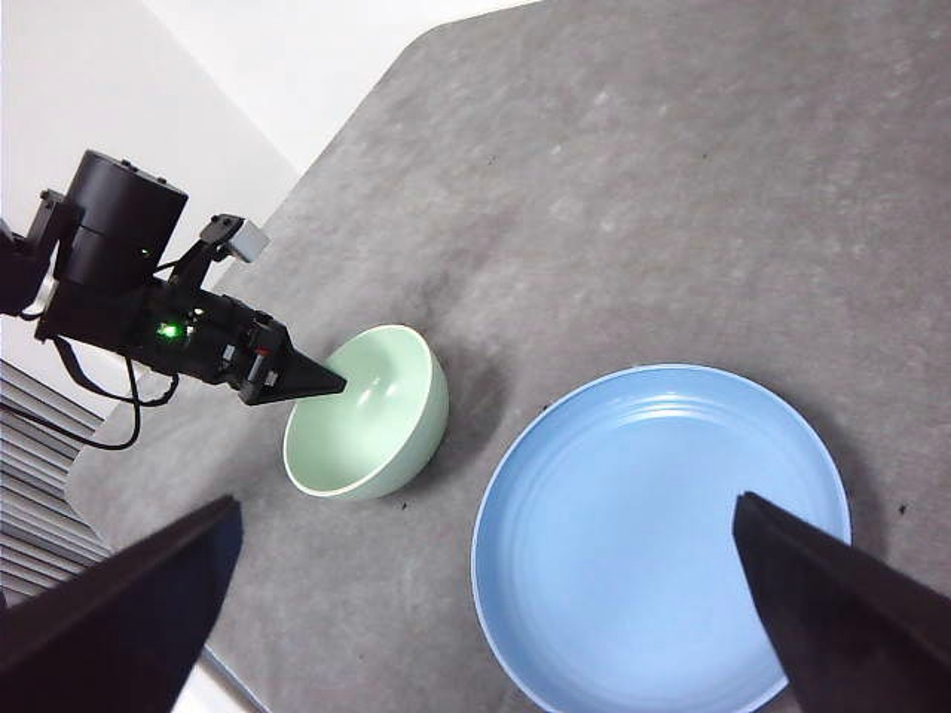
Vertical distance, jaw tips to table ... 25 cm
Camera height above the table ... 34 cm
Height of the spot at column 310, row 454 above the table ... 3 cm
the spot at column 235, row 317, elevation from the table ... 13 cm
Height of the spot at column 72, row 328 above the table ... 20 cm
